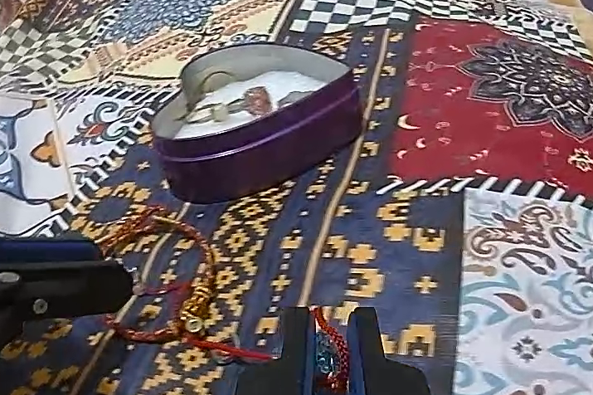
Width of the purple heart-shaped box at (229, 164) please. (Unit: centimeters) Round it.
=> About 10 cm, judging by the image.
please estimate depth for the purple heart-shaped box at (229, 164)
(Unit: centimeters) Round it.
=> Its depth is about 22 cm.
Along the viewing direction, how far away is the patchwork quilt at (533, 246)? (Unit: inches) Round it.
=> 7 in.
